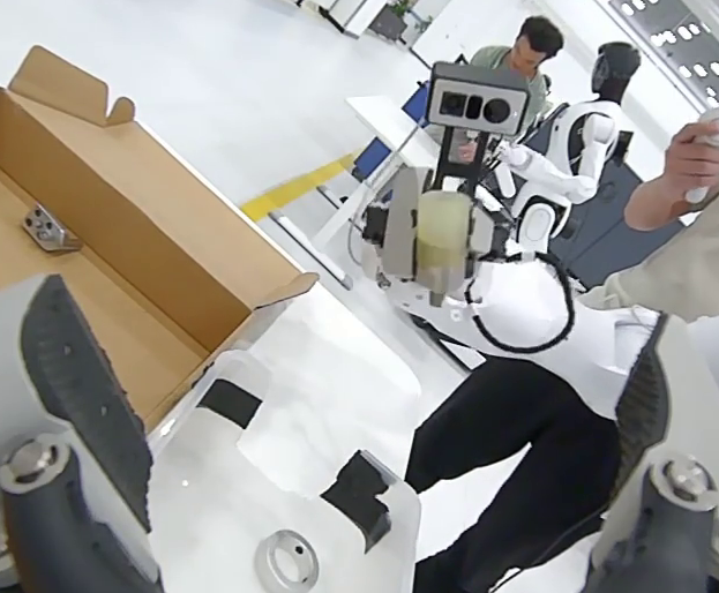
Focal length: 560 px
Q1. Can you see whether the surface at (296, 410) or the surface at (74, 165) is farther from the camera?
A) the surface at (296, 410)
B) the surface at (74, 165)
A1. A

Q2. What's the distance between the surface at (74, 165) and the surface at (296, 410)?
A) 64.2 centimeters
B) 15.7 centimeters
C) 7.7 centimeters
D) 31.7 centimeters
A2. D

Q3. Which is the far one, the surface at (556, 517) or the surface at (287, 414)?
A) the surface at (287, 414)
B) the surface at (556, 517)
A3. B

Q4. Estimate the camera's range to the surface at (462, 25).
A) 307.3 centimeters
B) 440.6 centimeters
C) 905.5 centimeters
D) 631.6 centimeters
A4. D

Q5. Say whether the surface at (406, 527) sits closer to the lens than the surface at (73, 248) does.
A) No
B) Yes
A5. B

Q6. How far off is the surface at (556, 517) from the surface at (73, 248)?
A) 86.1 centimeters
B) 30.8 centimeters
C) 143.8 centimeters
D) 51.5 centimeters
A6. A

